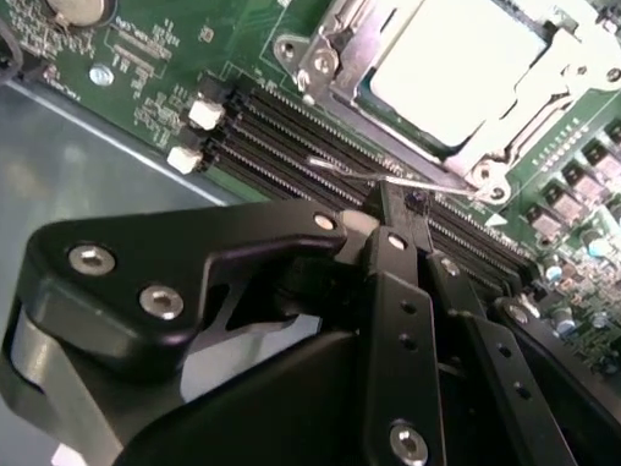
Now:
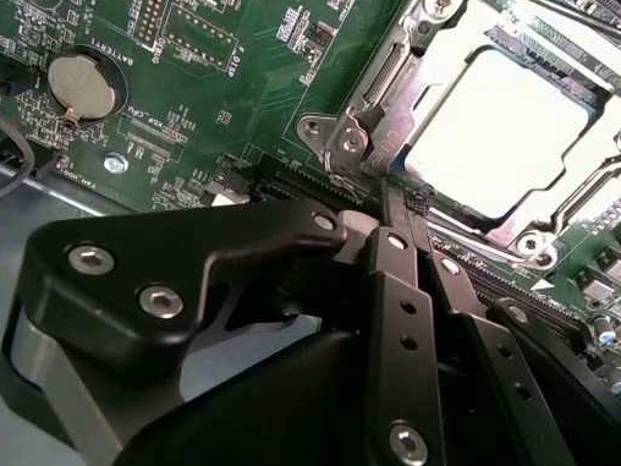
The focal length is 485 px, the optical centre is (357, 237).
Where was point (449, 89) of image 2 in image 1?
[412, 13]
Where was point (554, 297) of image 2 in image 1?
[507, 234]
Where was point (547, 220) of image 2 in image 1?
[500, 153]
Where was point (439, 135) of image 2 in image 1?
[403, 58]
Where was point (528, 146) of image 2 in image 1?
[483, 74]
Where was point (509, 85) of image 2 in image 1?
[466, 11]
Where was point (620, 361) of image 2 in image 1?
[566, 302]
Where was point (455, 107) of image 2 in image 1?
[418, 31]
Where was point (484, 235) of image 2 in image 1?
[442, 163]
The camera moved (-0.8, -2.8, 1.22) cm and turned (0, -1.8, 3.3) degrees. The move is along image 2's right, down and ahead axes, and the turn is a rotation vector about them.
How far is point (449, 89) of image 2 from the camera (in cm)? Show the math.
Match in image 1: (412, 13)
Lens distortion: small
Corrected for the turn = (412, 13) rotated by (0, 1.8, -3.3) degrees = (414, 9)
Disparity in y = 9 - 89 = -80 px
Pixels from centre = 9 - 237 = -228 px
Depth = (focal length × move down - pixels from centre × move ahead) / disparity = (485 × (-2.8) - (-228) × 1.22) / (-80) = (-1358 - (-278.16)) / (-80) = -1079.84 / (-80) = 13.5 cm
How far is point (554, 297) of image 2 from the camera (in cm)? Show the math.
Match in image 1: (507, 234)
Lens distortion: small
Corrected for the turn = (507, 234) rotated by (0, 1.8, -3.3) degrees = (523, 225)
Disparity in y = 225 - 297 = -72 px
Pixels from centre = 225 - 237 = -12 px
Depth = (focal length × move down - pixels from centre × move ahead) / disparity = (485 × (-2.8) - (-12) × 1.22) / (-72) = (-1358 - (-14.64)) / (-72) = -1343.36 / (-72) = 18.7 cm
